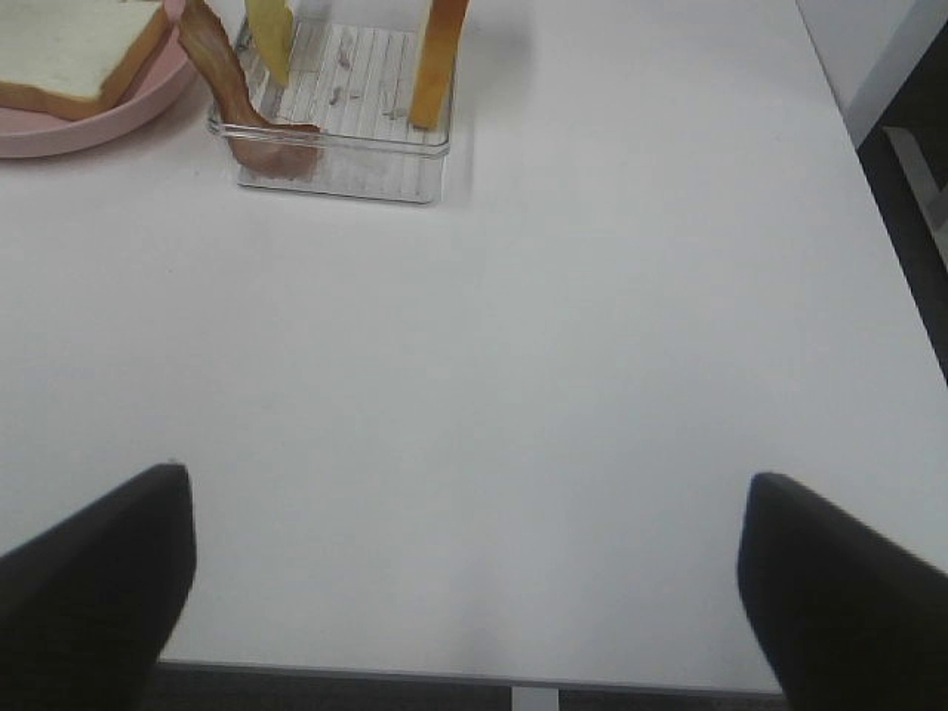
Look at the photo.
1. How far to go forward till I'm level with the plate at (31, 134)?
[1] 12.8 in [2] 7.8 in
1
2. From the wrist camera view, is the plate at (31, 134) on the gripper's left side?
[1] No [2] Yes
2
